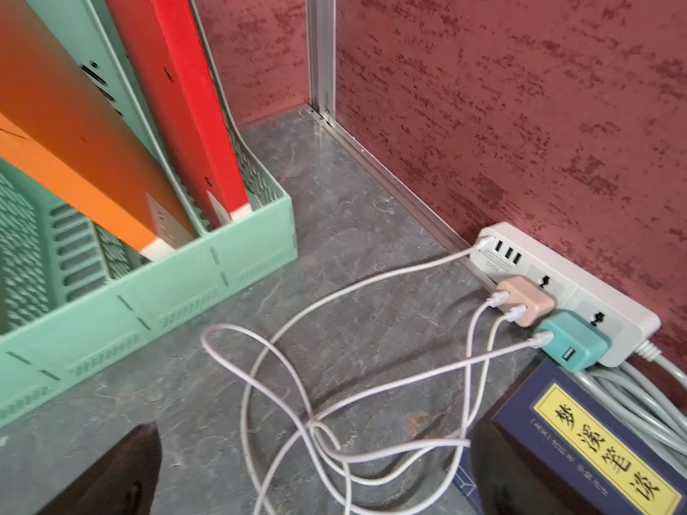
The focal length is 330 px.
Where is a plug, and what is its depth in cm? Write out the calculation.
Pixel: (579, 344)
Opposite edges: (555, 361), (585, 321)
Span in pixels = √((585 - 555)² + (361 - 321)²) = 50 px
True span ≈ 4.3 cm
Distance = focal length · true span / span in pixels = 330 · 4.3 / 50 = 28.4 cm
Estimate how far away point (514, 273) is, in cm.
33.9
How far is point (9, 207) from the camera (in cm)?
34.5
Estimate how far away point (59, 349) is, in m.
0.270
